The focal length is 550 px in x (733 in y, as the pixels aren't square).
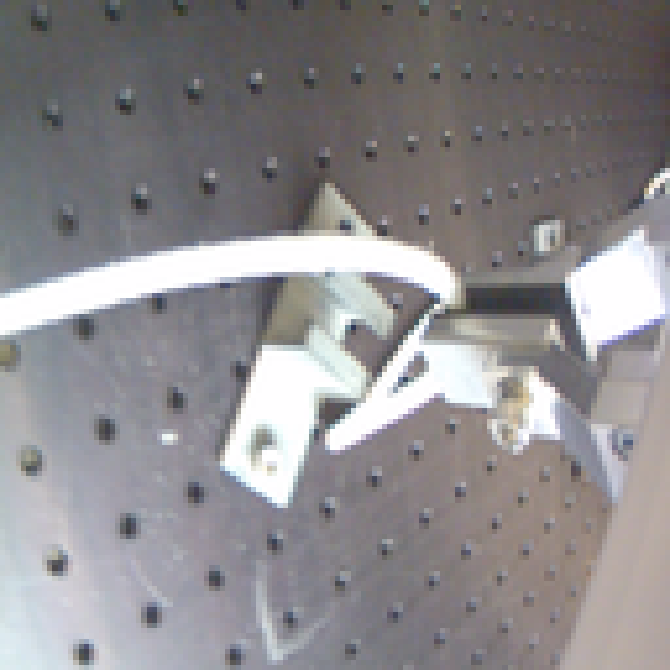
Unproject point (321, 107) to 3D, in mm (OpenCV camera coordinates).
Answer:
(-3, -67, 209)

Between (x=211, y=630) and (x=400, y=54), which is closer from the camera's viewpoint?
(x=211, y=630)

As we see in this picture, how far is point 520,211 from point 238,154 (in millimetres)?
171

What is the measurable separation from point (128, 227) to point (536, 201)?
9.02 inches

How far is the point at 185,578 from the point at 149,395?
48mm

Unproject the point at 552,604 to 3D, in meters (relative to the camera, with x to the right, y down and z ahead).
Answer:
(0.138, 0.127, 0.309)

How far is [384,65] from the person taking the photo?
22.9 centimetres

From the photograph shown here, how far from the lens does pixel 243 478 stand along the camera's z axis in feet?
0.605

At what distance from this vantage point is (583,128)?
0.342m

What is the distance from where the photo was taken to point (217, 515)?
0.181m

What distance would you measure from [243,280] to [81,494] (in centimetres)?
7.7

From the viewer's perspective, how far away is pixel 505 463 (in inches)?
10.90

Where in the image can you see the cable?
(211, 264)

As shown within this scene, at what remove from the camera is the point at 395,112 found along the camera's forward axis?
0.233 metres

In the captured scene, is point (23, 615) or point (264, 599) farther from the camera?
point (264, 599)

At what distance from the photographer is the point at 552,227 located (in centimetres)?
30.2

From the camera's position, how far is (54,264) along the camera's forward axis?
150mm
